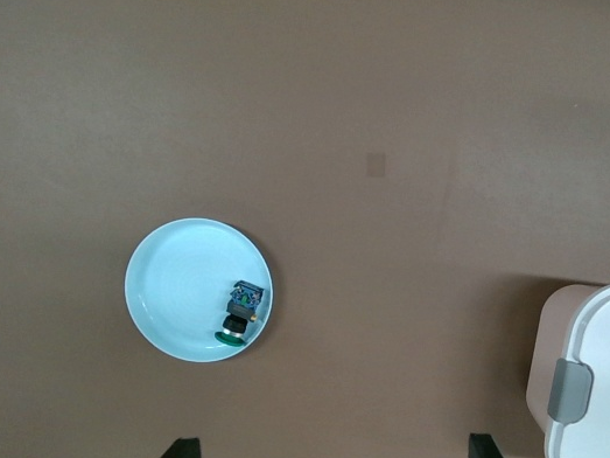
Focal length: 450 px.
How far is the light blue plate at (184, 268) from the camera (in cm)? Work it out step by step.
True span ≈ 18.4 cm
Edge pixels: (125, 290), (272, 290)
Span in pixels = 272 - 125 = 147 px
Distance = focal length × true span / span in pixels = 450 × 18.4 / 147 = 56.3 cm
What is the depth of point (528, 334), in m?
0.608
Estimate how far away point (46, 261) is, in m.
0.570
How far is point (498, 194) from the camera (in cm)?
57.8
